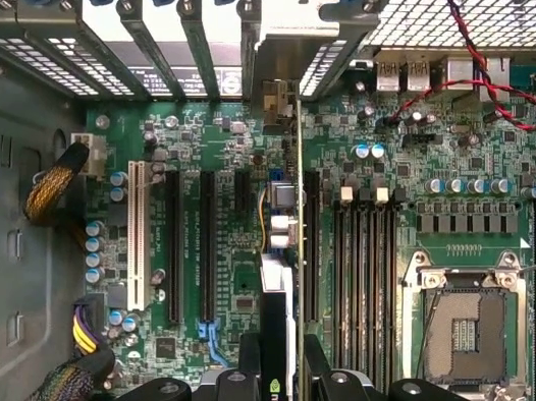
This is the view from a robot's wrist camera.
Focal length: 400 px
Prompt: How wide is the empty CPU socket where the fingers would close on it? Round it. Write numbers in words.
Response: Two inches

Prompt: From this vantage point, how far off is the empty CPU socket? Round it. Write numbers in words.
Response: Ten inches

